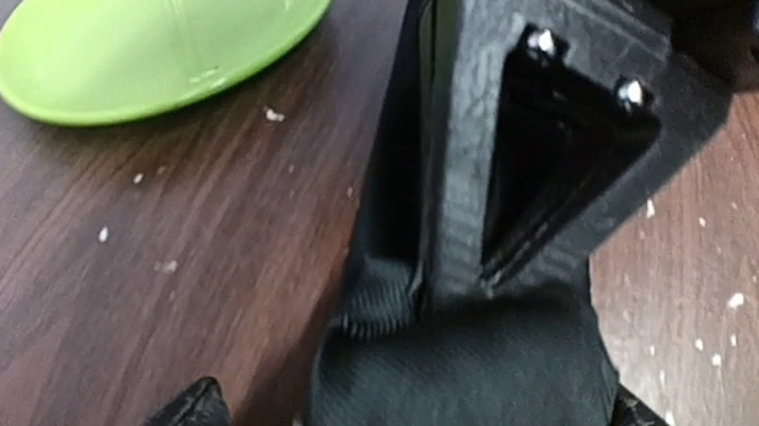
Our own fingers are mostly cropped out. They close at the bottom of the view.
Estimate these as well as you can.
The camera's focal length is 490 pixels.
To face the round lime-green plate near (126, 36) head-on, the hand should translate 120 mm to the left and 60 mm up.
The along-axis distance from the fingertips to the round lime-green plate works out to 122 mm.
